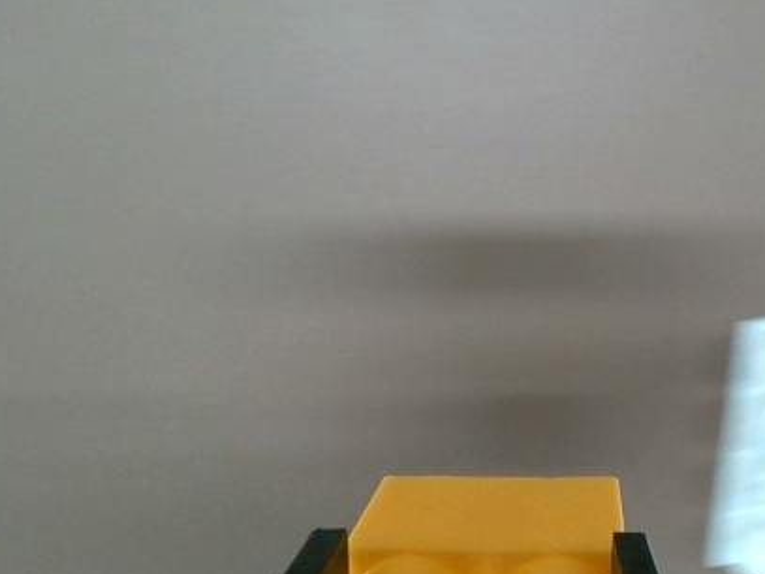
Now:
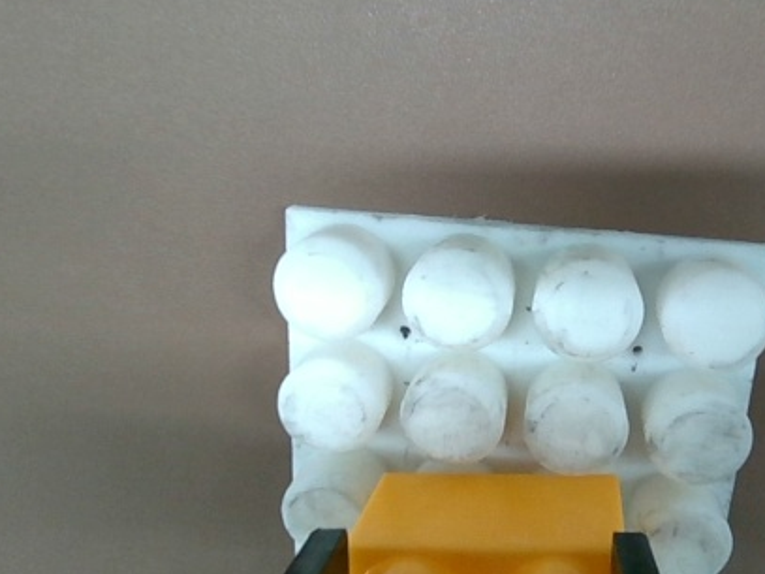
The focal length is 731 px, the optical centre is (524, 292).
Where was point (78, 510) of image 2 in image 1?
hidden
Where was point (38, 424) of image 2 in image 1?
[558, 455]
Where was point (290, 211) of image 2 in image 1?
[747, 321]
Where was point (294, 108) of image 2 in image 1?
[746, 263]
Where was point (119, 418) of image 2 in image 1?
[610, 449]
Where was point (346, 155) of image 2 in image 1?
out of view
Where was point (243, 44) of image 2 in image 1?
[723, 229]
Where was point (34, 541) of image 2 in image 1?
hidden
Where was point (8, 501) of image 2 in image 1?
hidden
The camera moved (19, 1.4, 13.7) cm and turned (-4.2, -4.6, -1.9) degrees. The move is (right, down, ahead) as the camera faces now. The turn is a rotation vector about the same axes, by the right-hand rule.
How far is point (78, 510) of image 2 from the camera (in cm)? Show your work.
In image 1: hidden, so can't triangulate
Depth ≈ 22.7 cm
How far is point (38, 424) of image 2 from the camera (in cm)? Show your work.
In image 1: (558, 455)
Lens distortion: small
With the camera's turn undone = (558, 455) rotated by (4.2, 4.6, 1.9) degrees = (612, 402)
Shift in x = 612 − 38 = 574 px
Pixels from centre = 612 − 524 = 88 px
Depth = (focal length × move right − pixels from centre × move ahead) ÷ shift = (731 × 19 − 88 × 13.7) ÷ 574 = (13889 − 1205.6) ÷ 574 = 12683.4 ÷ 574 = 22.1 cm
